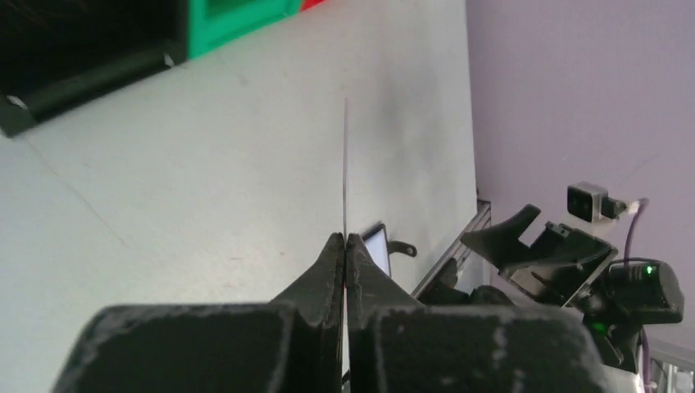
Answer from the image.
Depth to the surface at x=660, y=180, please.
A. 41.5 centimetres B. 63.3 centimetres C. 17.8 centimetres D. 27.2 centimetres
B
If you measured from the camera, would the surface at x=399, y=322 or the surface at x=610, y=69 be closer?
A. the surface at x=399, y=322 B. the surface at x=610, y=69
A
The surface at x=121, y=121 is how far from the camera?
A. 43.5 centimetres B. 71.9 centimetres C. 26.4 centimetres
C
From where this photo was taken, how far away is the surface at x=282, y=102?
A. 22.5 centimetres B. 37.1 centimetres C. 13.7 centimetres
B
